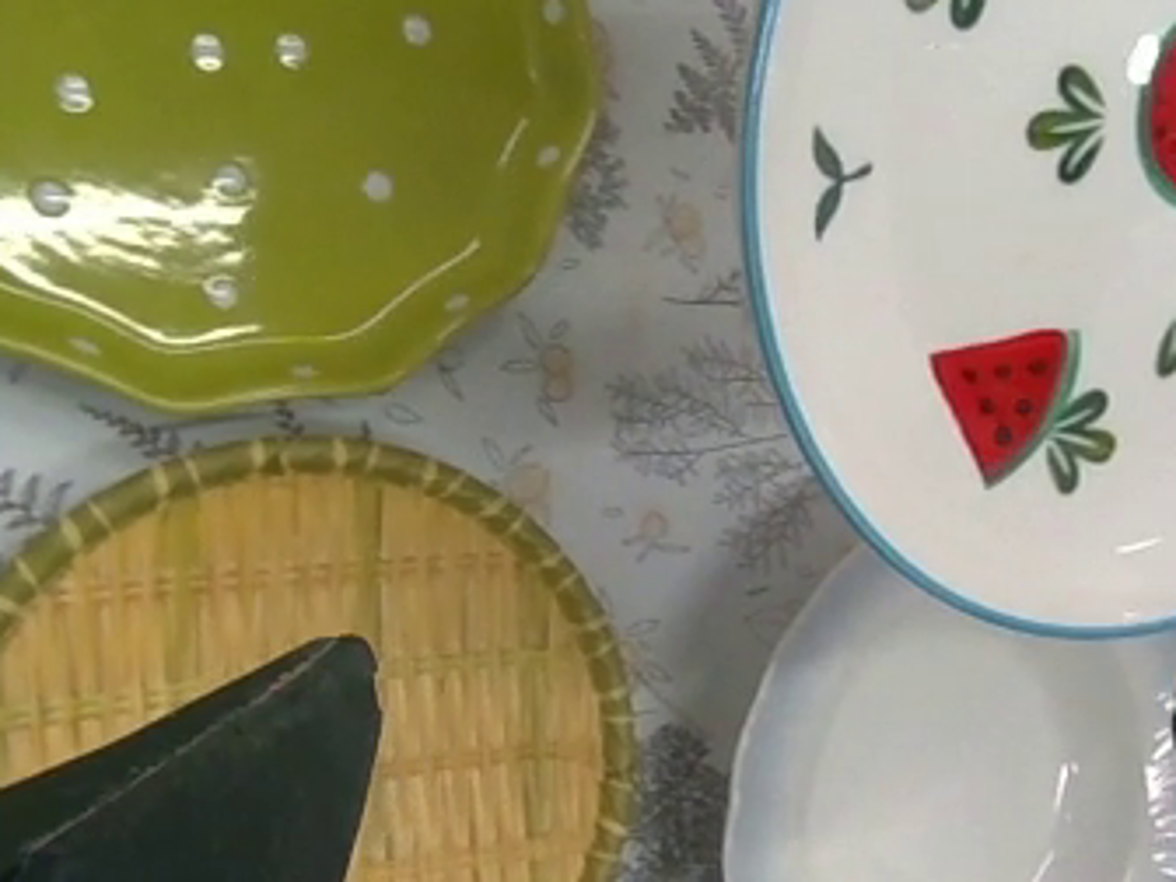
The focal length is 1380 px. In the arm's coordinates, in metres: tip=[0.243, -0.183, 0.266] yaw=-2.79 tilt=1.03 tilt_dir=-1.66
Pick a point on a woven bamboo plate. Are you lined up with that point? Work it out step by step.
Woven bamboo plate: at (243, 551)
Where the gripper would land if it went straight down: (244, 589)
Offset right in the image: about -0.001 m
Offset up in the image: about 0.010 m
Image right, in the arm's axes = (cos(yaw), sin(yaw)) = (cos(-2.79), sin(-2.79)) = (-0.939, -0.344)
Image up, in the arm's axes = (-sin(yaw), cos(yaw)) = (0.344, -0.939)
Move = offset right * image right + offset up * image up = -0.001 * (-0.939, -0.344) + 0.010 * (0.344, -0.939) = (0.004, -0.009) m
Goal = tip + move = (0.243, -0.183) + (0.004, -0.009) = (0.247, -0.192) m
Distance to move = sqrt(0.004^2 + (-0.009)^2) = 0.010 m
Lined up (within 0.02 m)? 0.010 < 0.02, so yes
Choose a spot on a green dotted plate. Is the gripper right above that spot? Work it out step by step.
Green dotted plate: at (166, 15)
Where the gripper would land if it went straight down: (244, 589)
Offset right in the image: about -0.019 m
Offset up in the image: about 0.139 m
Image right, in the arm's axes = (cos(yaw), sin(yaw)) = (cos(-2.79), sin(-2.79)) = (-0.939, -0.344)
Image up, in the arm's axes = (-sin(yaw), cos(yaw)) = (0.344, -0.939)
Move = offset right * image right + offset up * image up = -0.019 * (-0.939, -0.344) + 0.139 * (0.344, -0.939) = (0.066, -0.124) m
Goal = tip + move = (0.243, -0.183) + (0.066, -0.124) = (0.309, -0.307) m
Distance to move = sqrt(0.066^2 + (-0.124)^2) = 0.140 m
Lined up (within 0.02 m)? 0.140 >= 0.02, so no
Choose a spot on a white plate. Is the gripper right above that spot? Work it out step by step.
White plate: at (1030, 197)
Where the gripper would land if it went straight down: (244, 589)
Offset right in the image: about 0.102 m
Offset up in the image: about 0.079 m
Image right, in the arm's axes = (cos(yaw), sin(yaw)) = (cos(-2.79), sin(-2.79)) = (-0.939, -0.344)
Image up, in the arm's axes = (-sin(yaw), cos(yaw)) = (0.344, -0.939)
Move = offset right * image right + offset up * image up = 0.102 * (-0.939, -0.344) + 0.079 * (0.344, -0.939) = (-0.069, -0.109) m
Goal = tip + move = (0.243, -0.183) + (-0.069, -0.109) = (0.174, -0.292) m
Distance to move = sqrt((-0.069)^2 + (-0.109)^2) = 0.129 m
Lined up (within 0.02 m)? 0.129 >= 0.02, so no
